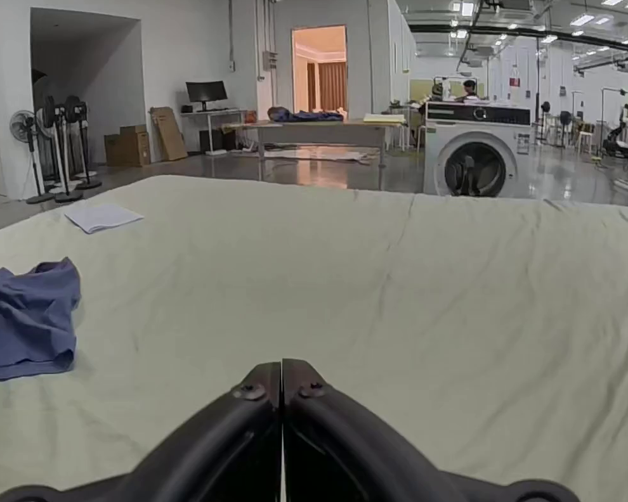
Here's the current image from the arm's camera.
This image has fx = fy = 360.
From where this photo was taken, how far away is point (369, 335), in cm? Estimated at 44.0 centimetres.
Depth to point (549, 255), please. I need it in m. Depth: 0.612 metres.
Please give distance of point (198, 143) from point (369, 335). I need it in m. About 6.394 metres, straight-line.
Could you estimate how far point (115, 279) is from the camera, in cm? 54.7 centimetres, roughly.
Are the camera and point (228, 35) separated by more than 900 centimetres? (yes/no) No.
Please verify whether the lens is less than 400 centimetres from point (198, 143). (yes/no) No.
